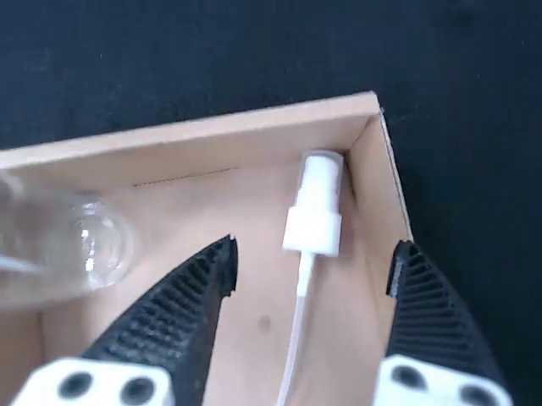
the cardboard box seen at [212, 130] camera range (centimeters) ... 14.0
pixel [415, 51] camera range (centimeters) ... 18.3
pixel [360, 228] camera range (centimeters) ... 17.1
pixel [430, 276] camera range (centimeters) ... 10.9
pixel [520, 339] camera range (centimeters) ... 17.0
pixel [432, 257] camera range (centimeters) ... 17.4
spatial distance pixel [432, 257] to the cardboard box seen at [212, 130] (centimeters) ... 11.3
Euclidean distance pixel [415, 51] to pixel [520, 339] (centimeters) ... 13.9
